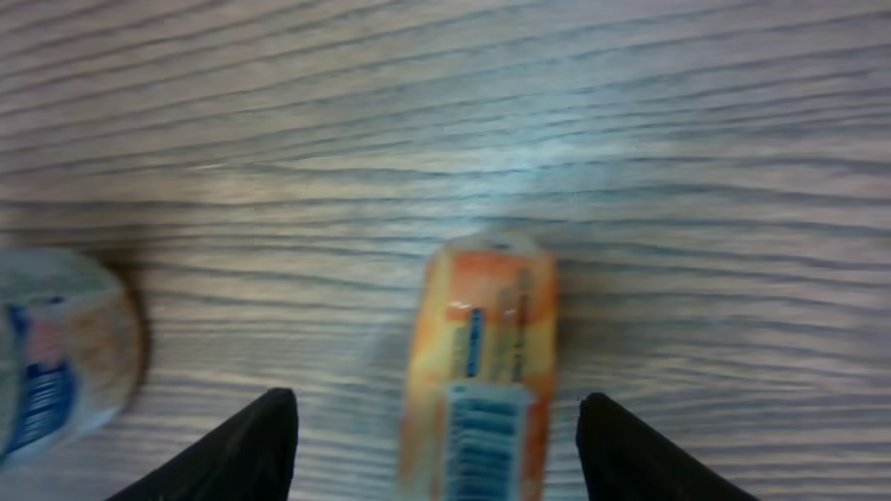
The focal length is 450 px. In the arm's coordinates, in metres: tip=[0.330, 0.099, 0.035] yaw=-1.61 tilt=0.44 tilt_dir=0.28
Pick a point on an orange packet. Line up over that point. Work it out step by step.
Orange packet: at (481, 362)
Going straight down, the gripper lands at: (440, 414)
Gap right in the image: about 0.009 m
Gap up in the image: about 0.014 m
Image right, in the arm's axes = (cos(yaw), sin(yaw)) = (cos(-1.61), sin(-1.61)) = (-0.039, -0.999)
Image up, in the arm's axes = (-sin(yaw), cos(yaw)) = (0.999, -0.039)
Move = gap right * image right + gap up * image up = 0.009 * (-0.039, -0.999) + 0.014 * (0.999, -0.039) = (0.014, -0.010) m
New position = tip + move = (0.330, 0.099) + (0.014, -0.010) = (0.344, 0.089) m
Distance to move = sqrt(0.014^2 + (-0.010)^2) = 0.017 m
Already lined up (within 0.02 m)? 0.017 < 0.02, so yes
